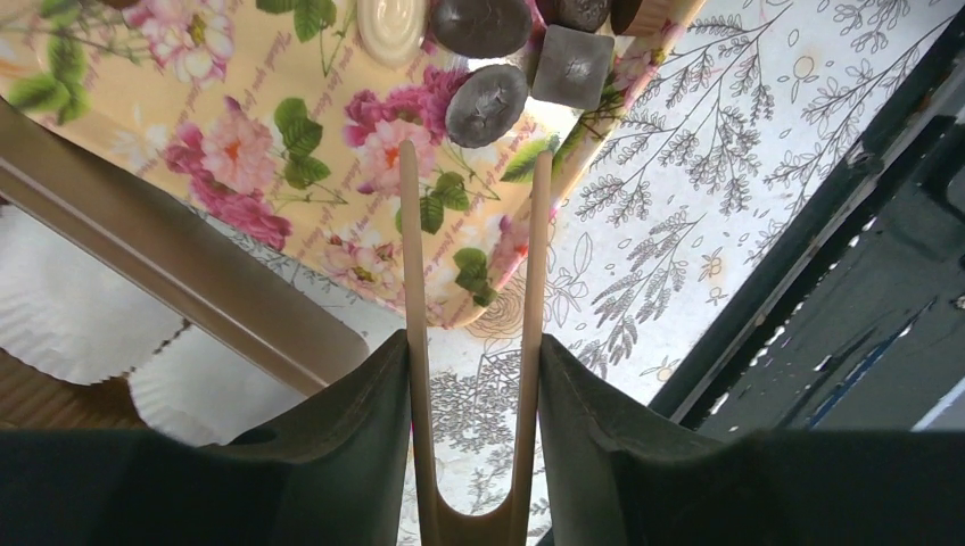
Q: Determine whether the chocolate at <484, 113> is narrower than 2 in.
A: Yes
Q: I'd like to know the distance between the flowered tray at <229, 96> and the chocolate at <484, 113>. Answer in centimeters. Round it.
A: About 10 cm
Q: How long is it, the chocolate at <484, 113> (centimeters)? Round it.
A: About 4 cm
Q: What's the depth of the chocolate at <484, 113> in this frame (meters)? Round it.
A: About 0.19 m
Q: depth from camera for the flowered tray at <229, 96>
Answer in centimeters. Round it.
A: About 19 cm
